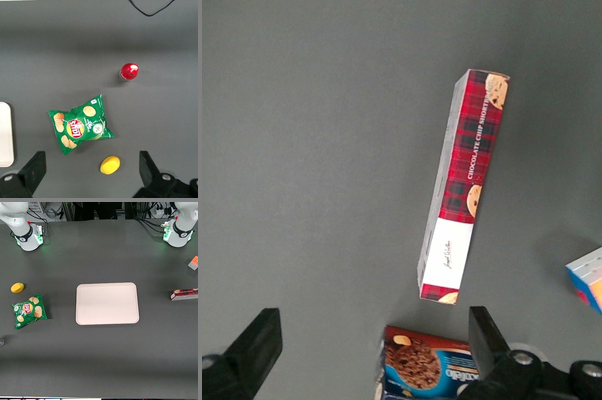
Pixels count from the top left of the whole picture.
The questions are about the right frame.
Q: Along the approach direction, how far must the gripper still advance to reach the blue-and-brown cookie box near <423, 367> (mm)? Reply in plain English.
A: The axial distance from the jaws to the blue-and-brown cookie box near <423, 367> is 196 millimetres.
